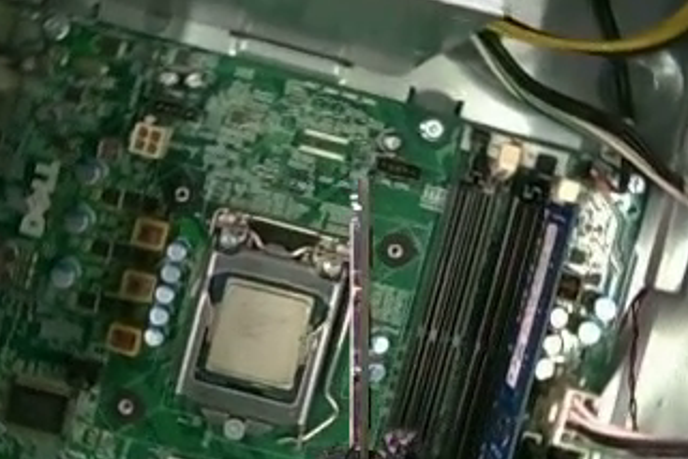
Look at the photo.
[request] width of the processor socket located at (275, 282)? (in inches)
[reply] 1.9 in
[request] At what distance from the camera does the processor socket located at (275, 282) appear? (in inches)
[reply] 11.2 in
